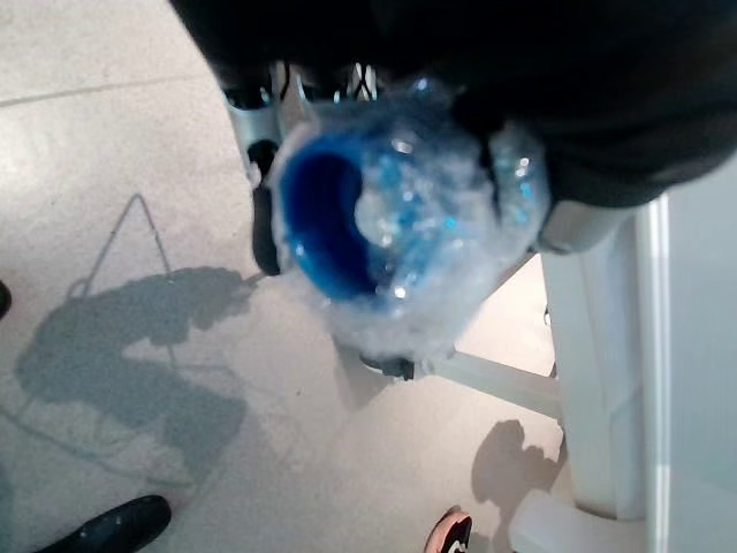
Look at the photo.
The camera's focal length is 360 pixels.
Could you tell me how far apart pixel (160, 408) and pixel (314, 421) really are? [m] Format: JSON
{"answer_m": 0.264}
camera to pixel (503, 232) longer than camera to pixel (630, 122)? Format: JSON
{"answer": true}
Could you estimate how far pixel (160, 408) is from the camera? [m] Format: JSON
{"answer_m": 0.528}
Find the distance between pixel (443, 136) and the camera. [m] Format: JSON
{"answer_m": 0.073}
Which of pixel (314, 421) or pixel (475, 74) is the shorter distance from the camera? Format: JSON
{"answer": "pixel (475, 74)"}
Depth of pixel (282, 211) from the viewer? [m] Format: JSON
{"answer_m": 0.094}
